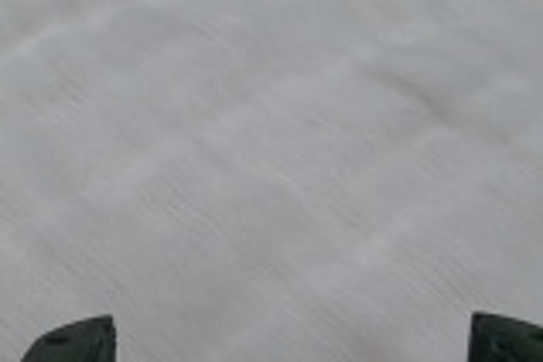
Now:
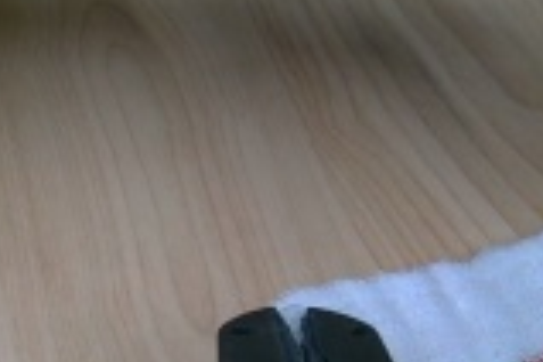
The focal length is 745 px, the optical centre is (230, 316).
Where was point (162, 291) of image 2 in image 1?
out of view
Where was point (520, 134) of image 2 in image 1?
out of view
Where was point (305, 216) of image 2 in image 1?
out of view
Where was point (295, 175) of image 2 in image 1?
out of view
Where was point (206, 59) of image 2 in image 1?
out of view
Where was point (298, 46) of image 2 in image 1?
out of view
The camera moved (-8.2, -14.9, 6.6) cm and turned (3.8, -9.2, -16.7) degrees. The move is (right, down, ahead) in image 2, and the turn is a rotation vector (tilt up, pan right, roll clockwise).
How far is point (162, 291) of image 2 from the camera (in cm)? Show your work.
Same point in image 1: out of view, so can't triangulate
Estimated depth ≈ 18.0 cm
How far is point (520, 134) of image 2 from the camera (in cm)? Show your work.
Same point in image 1: out of view, so can't triangulate
Estimated depth ≈ 22.7 cm
